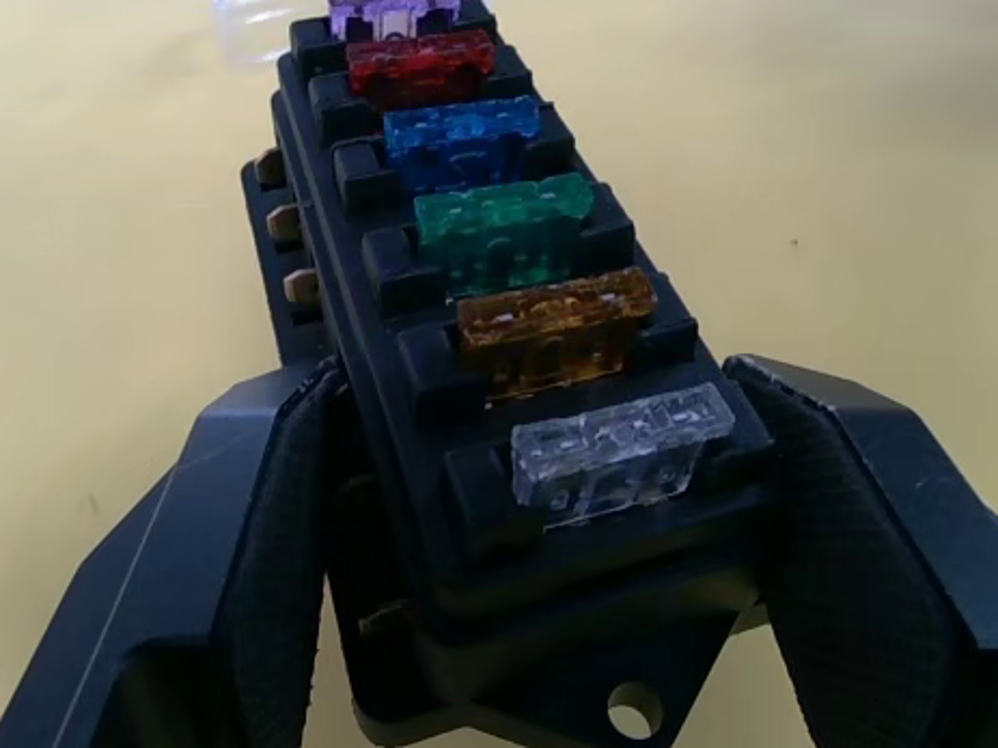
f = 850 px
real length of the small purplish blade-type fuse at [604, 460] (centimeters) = 2.1
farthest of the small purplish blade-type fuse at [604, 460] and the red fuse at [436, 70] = red fuse
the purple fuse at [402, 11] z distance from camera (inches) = 4.8
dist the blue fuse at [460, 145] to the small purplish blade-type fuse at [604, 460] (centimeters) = 4.6
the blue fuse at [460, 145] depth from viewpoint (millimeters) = 102
